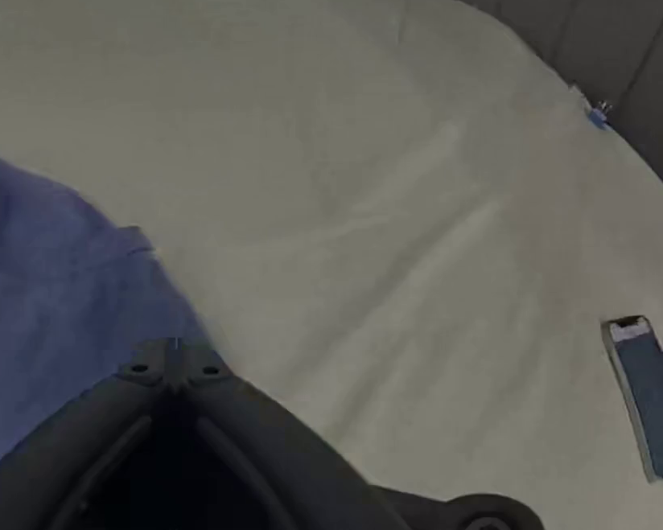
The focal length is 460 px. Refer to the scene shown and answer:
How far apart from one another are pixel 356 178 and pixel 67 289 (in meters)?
0.24

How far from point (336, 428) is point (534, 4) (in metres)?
0.73

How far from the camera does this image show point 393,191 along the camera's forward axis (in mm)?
372

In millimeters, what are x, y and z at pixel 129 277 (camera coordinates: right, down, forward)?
(-106, 10, 228)

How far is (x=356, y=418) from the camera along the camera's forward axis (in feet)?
0.82

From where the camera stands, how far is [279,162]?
35.2cm

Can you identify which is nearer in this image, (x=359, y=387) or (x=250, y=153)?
(x=359, y=387)

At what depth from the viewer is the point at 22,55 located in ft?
1.11

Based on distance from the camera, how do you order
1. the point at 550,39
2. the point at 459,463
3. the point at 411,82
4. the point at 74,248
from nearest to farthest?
1. the point at 74,248
2. the point at 459,463
3. the point at 411,82
4. the point at 550,39

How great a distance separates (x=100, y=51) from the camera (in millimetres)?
380

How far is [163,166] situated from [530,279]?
30.1 cm

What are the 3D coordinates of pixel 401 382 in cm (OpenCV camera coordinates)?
(4.4, 7.0, 27.3)

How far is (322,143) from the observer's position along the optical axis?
1.257 feet

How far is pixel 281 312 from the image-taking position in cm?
27.4

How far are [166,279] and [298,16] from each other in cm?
47.3

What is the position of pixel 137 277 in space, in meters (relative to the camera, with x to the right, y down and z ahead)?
(-0.102, 0.009, 0.231)

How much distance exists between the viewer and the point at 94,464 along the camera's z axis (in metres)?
0.07

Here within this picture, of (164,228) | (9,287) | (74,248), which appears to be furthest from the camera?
(164,228)

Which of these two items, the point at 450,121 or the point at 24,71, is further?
the point at 450,121

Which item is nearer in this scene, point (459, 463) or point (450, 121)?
point (459, 463)

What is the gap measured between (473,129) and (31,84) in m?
0.44

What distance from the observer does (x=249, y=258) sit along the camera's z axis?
28.9 cm

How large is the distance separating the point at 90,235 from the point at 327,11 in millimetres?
529
